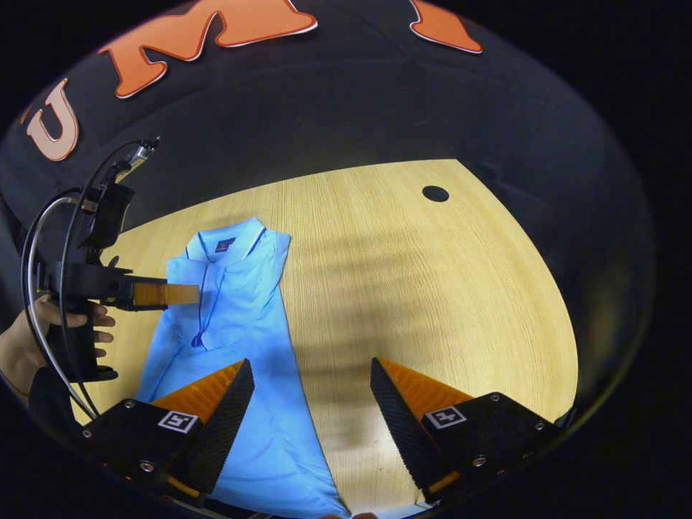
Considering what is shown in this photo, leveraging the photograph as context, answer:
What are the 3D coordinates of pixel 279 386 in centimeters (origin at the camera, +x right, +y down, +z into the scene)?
(-7.2, 17.0, 22.7)

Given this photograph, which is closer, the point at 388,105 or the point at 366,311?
the point at 366,311

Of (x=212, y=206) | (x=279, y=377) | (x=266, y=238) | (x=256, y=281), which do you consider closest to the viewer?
(x=279, y=377)

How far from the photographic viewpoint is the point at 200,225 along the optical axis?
44.0 centimetres

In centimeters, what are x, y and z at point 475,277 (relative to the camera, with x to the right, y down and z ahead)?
(19.4, 2.9, 30.5)

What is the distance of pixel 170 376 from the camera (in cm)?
22.0

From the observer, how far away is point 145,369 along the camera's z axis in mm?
222

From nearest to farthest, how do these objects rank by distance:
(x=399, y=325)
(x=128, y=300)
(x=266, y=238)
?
1. (x=128, y=300)
2. (x=399, y=325)
3. (x=266, y=238)

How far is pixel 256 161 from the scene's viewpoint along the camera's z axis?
0.429m

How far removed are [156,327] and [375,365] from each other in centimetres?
37.1

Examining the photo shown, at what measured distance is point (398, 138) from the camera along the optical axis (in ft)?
1.432

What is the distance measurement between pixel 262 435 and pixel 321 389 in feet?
0.332

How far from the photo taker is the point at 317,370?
0.242 m

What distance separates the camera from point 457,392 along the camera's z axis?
0.090m

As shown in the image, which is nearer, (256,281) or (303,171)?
(256,281)

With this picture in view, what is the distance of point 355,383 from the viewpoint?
0.749ft

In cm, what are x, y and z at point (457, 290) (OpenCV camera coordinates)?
(15.8, 4.6, 29.6)

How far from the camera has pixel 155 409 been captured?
50 millimetres

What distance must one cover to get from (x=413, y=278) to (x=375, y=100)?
0.353 meters

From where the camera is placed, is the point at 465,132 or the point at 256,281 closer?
the point at 256,281

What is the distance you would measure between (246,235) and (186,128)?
274mm

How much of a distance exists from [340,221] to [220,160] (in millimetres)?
296

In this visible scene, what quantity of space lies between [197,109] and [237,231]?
0.283m
